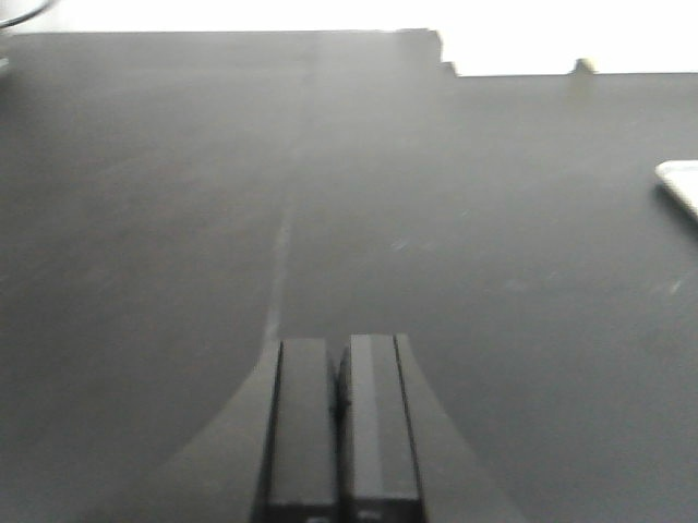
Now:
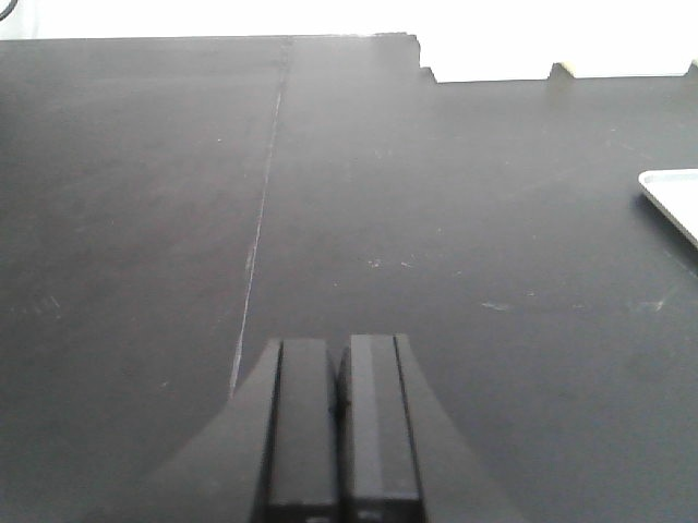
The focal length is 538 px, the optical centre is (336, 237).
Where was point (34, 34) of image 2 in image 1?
[68, 27]
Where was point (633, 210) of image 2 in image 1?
[650, 198]
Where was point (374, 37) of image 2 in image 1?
[397, 33]
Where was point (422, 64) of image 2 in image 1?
[444, 59]
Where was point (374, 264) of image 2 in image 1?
[399, 244]
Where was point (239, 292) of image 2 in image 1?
[271, 268]
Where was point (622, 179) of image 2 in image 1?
[641, 169]
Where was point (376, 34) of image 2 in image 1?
[399, 30]
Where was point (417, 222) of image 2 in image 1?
[439, 207]
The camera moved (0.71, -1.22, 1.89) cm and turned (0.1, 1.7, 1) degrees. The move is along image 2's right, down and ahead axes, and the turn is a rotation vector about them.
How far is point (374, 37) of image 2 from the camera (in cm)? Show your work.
Match in image 1: (397, 33)
Lens distortion: small
Corrected for the turn = (397, 33) rotated by (-0.1, -1.7, -1) degrees = (377, 34)
Disparity in x = 377 - 374 = 3 px, too small to triangulate
Depth by eye ~ 78.3 cm
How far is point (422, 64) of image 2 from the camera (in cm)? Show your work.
Match in image 1: (444, 59)
Lens distortion: small
Corrected for the turn = (444, 59) rotated by (-0.1, -1.7, -1) degrees = (424, 59)
Disparity in y = 59 - 64 = -5 px, too small to triangulate
Depth by eye ~ 66.5 cm
